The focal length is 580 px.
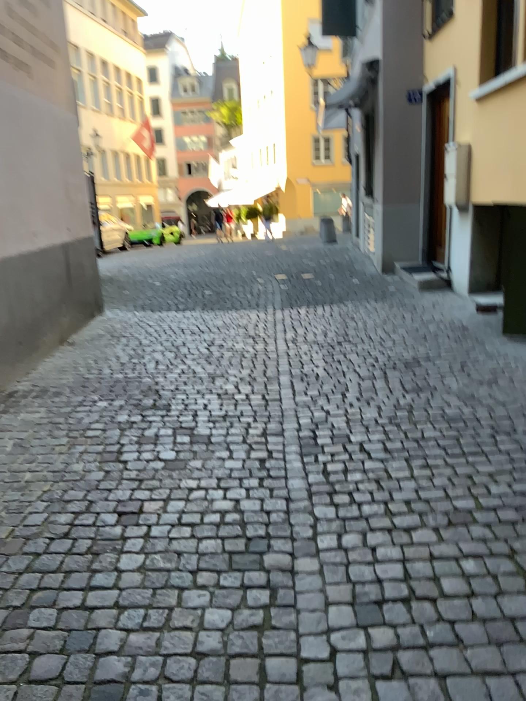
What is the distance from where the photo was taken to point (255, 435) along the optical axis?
3.12m

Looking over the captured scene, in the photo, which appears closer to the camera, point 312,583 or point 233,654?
point 233,654

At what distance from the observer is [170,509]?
242 centimetres

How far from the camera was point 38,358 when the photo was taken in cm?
473

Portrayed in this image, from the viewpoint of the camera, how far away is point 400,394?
351 centimetres

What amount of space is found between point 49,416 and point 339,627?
2.34 metres

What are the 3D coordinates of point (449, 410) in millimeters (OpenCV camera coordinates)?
(1029, 373, 3191)

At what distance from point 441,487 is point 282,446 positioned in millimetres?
845

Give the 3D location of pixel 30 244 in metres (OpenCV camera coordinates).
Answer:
(-1.91, -0.82, 4.78)

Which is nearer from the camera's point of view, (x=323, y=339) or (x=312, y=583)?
(x=312, y=583)

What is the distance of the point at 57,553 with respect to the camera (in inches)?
84.7

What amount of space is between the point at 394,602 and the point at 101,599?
3.09ft

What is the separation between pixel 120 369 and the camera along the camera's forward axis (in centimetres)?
432

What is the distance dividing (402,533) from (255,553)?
55 centimetres

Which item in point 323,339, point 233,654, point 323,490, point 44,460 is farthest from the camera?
point 323,339

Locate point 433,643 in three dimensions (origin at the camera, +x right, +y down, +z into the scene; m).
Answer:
(0.48, 0.85, 1.64)

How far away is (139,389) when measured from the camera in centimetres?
389

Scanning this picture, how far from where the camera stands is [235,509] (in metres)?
2.41

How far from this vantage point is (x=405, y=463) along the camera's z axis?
2.67 m

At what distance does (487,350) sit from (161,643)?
10.6ft

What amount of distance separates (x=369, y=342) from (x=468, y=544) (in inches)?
107

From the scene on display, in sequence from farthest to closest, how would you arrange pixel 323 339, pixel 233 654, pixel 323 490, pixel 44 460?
pixel 323 339 → pixel 44 460 → pixel 323 490 → pixel 233 654

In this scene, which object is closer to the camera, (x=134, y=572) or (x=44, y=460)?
(x=134, y=572)
